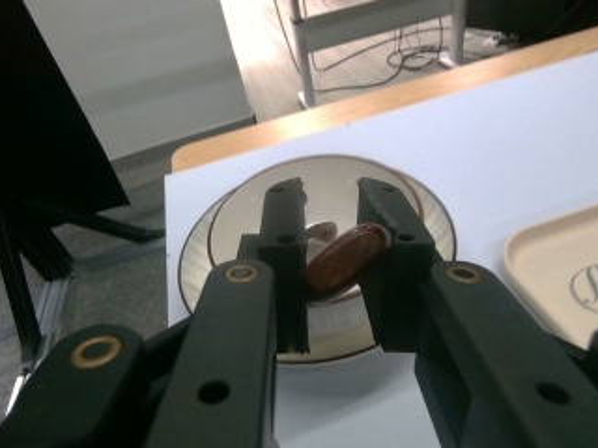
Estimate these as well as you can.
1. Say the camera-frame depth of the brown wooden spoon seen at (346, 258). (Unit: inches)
About 3.4 inches.
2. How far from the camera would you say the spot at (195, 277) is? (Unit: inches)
Close to 10.5 inches.
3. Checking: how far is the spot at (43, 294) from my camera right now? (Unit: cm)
Close to 126.3 centimetres.
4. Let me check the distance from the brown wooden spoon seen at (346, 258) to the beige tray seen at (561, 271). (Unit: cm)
I'd say 22.5 centimetres.
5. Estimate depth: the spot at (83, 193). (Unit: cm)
It's 122.5 centimetres away.
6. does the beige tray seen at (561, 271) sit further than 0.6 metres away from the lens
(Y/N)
N
